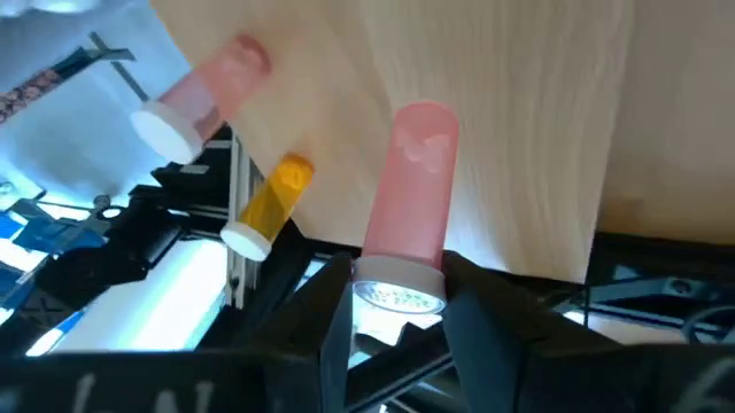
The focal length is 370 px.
Q: Width across the small translucent orange-pink bottle at (399, 277), please. Answer in inches.
A: 0.8
Q: Width across the cap at (169, 133), please. Answer in inches.
A: 1.0
Q: Sanity check: how long is the small translucent orange-pink bottle at (399, 277) really? Answer in inches.
A: 2.6
Q: If I drew a straight line from the cap at (169, 133) to the small translucent orange-pink bottle at (399, 277), how long would it be? Answer in inches.
A: 4.0
Q: What's the camera's distance to the small translucent orange-pink bottle at (399, 277)? Answer in inches.
A: 3.7
